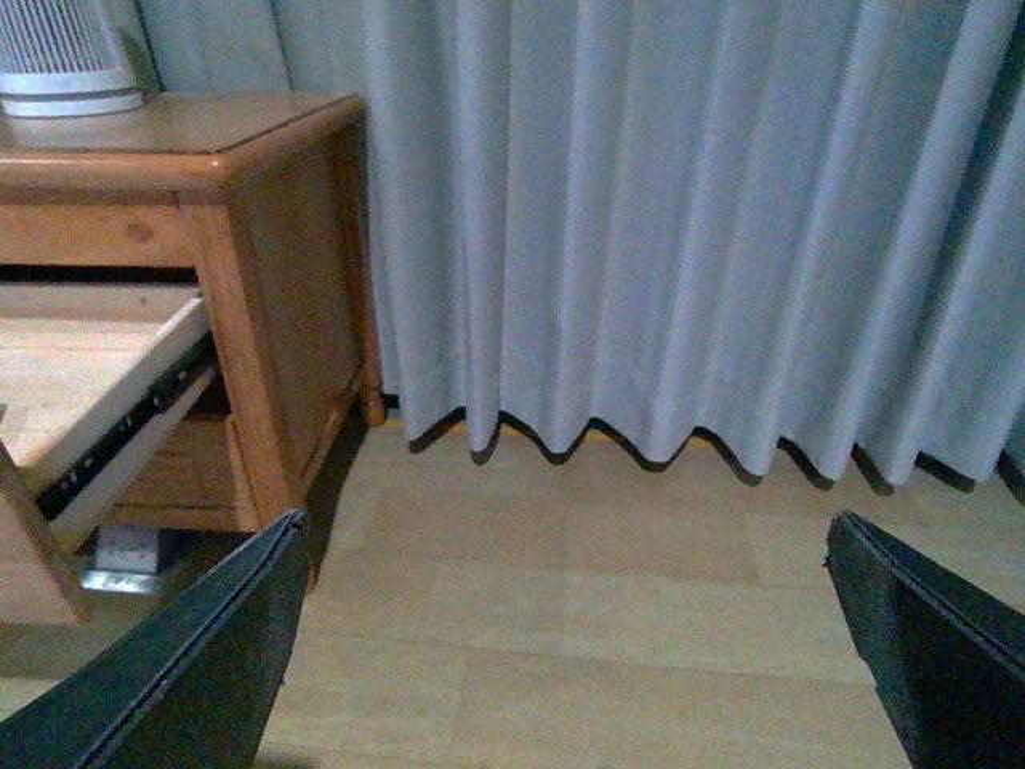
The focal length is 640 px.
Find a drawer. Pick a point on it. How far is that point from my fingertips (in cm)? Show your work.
Where the fingertips would meet: at (562, 535), depth ≈ 10.0 cm
Drawer: at (98, 231), depth ≈ 49.3 cm
Forward = object depth − fingertip depth = 49.3 − 10.0 = 39.3 cm
Right of the fingertips ≈ -33.1 cm
Down from the fingertips ≈ -14.8 cm
Distance = √(forward² + right² + down²) = √(39.3² + (-33.1)² + (-14.8)²) = 53.5 cm
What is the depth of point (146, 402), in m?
0.488
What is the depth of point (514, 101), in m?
0.751
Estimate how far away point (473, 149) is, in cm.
75.3
